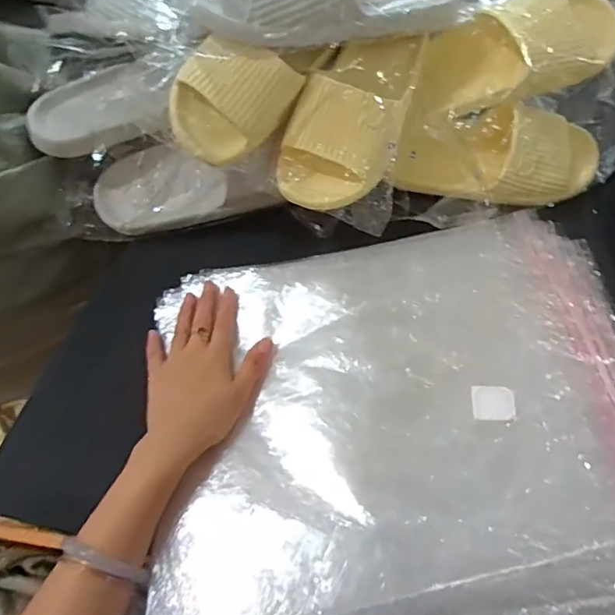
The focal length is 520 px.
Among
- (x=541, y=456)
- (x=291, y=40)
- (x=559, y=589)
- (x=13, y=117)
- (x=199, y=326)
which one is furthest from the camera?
(x=13, y=117)

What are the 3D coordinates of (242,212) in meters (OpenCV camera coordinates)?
(-0.070, -0.108, 0.581)

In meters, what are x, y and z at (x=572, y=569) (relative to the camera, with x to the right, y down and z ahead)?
(0.181, 0.175, 0.364)

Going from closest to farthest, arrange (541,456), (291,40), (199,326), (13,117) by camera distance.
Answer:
(541,456) < (291,40) < (199,326) < (13,117)

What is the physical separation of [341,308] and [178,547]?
22.8cm

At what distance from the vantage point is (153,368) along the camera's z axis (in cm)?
49.5

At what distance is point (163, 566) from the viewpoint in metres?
0.41

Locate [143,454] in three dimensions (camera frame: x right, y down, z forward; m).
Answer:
(-0.126, 0.111, 0.439)

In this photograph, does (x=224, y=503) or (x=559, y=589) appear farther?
(x=224, y=503)

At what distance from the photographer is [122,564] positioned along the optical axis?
40.8 cm

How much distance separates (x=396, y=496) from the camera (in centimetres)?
40.6

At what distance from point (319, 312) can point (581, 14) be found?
41.9cm

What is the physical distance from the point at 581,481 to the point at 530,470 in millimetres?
36

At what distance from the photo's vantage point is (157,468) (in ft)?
1.41

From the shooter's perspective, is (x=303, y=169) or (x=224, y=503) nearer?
(x=224, y=503)

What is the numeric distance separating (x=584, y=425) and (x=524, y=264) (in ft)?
0.52

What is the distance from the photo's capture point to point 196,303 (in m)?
0.53

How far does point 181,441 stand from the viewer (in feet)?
1.44

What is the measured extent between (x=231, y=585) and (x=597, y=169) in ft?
1.86

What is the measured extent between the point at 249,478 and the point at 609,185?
1.675 feet

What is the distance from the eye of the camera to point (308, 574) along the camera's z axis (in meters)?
0.39

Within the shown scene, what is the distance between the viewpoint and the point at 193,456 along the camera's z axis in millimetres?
440
